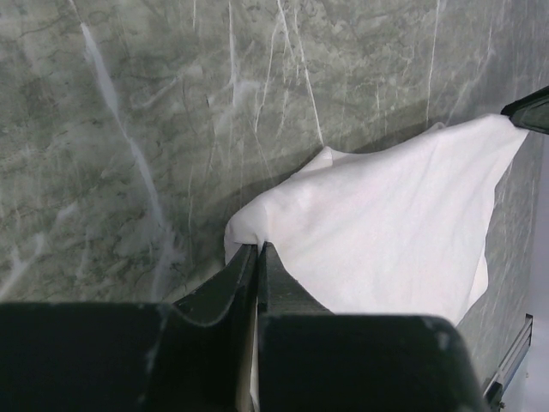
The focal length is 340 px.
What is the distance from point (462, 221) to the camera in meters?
0.298

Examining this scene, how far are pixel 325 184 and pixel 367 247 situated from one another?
0.064m

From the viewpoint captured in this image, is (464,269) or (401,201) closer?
(401,201)

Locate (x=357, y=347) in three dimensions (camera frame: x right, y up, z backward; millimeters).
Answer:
(8, -13, -31)

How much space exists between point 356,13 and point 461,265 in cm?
24.2

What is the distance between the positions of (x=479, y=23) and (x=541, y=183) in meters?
0.382

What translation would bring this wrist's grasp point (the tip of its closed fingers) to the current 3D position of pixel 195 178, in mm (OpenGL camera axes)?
(-31, 31, -9)

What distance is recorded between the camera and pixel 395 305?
0.253 m

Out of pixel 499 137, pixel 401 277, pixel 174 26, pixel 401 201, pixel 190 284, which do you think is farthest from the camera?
pixel 499 137

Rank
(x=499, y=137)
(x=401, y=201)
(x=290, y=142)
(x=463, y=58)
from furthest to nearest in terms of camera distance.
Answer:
(x=463, y=58) → (x=499, y=137) → (x=401, y=201) → (x=290, y=142)

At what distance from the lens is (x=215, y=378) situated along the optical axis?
5.8 cm

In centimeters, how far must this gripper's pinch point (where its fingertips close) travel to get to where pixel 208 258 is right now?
3.5

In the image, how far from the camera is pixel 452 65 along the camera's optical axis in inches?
11.88

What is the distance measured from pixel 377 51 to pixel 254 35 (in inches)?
4.17

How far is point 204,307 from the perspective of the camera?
7.6 centimetres

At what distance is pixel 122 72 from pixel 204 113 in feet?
0.126

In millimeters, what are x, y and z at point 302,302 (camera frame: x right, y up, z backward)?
(7, -23, -82)

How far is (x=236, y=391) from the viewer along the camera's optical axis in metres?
0.072

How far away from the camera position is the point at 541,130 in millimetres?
282

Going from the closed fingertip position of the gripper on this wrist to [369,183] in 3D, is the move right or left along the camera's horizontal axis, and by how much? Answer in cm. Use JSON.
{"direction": "right", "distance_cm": 6.2}

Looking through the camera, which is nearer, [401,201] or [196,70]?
[196,70]

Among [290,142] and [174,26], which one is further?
[290,142]

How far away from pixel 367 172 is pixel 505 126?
18.0cm

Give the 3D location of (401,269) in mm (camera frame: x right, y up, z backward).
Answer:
(95, -45, -250)

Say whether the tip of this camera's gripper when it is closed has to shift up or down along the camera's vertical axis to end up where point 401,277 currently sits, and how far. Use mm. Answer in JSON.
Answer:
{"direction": "down", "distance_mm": 35}

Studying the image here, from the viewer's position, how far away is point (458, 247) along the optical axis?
304 millimetres

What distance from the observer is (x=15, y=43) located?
4.32 inches
